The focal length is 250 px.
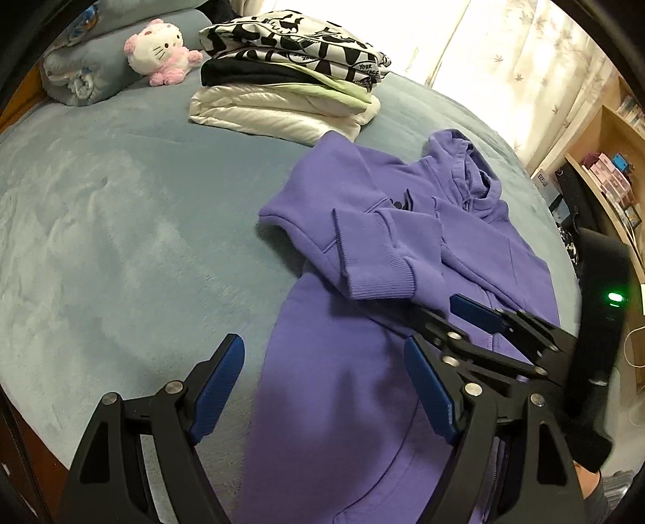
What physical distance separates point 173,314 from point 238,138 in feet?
0.941

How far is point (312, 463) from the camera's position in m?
0.133

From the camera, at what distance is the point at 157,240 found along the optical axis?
0.680 feet

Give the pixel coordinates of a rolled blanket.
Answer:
[89, 69]

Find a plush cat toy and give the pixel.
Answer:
(157, 53)

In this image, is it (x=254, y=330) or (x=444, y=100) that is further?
(x=444, y=100)

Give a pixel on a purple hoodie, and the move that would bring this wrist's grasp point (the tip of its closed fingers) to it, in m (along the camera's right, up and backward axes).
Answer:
[355,363], offset (0.028, -0.037, -0.058)

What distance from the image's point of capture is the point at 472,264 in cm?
30.3

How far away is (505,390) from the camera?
86 millimetres

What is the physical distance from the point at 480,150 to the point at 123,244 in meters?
0.922

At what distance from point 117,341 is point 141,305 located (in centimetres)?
4.0

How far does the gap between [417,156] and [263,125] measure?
0.306 meters

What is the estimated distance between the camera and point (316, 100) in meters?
0.306

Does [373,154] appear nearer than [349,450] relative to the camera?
No

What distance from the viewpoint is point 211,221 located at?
23.6 centimetres

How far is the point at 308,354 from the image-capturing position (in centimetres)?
18.4

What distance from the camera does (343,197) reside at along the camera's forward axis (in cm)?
24.3

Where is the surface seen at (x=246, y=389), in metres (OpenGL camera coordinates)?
(-0.055, -0.086, -0.164)

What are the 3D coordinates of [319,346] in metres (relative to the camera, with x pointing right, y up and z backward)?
(-0.001, -0.058, -0.190)

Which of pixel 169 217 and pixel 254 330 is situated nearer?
pixel 254 330
